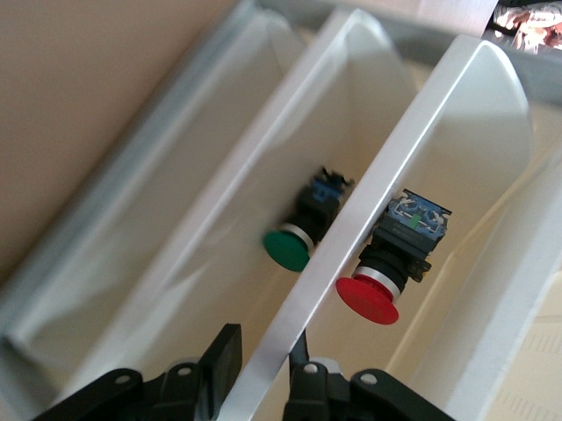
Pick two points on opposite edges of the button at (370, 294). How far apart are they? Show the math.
Actual size ~ 1.9 cm
Edge pixels: (357, 313), (379, 282)
Apparent size = sqrt((379 - 357)**2 + (313 - 282)**2) = 38 px
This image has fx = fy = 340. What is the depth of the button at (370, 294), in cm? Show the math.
Depth = focal length * actual size / apparent size = 340 * 1.9 / 38 = 17.0 cm
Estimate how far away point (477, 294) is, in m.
0.169
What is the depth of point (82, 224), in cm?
19.5
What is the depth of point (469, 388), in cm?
13.5
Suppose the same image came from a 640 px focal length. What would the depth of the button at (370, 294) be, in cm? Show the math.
Depth = focal length * actual size / apparent size = 640 * 1.9 / 38 = 32.0 cm
